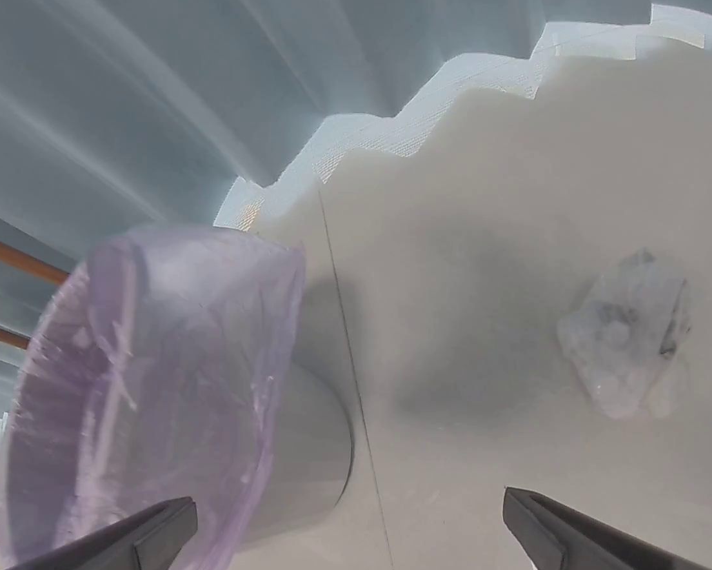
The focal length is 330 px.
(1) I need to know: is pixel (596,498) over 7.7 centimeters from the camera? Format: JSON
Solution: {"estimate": true}
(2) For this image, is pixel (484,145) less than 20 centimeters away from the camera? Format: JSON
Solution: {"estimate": false}
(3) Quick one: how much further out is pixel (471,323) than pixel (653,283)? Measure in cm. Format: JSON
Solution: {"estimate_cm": 13.1}
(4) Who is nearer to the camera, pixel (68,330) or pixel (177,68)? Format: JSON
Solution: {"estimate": "pixel (68,330)"}
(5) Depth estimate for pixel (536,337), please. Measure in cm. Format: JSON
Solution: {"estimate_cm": 26.6}
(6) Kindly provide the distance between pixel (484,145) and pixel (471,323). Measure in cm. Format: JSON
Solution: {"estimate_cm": 23.6}
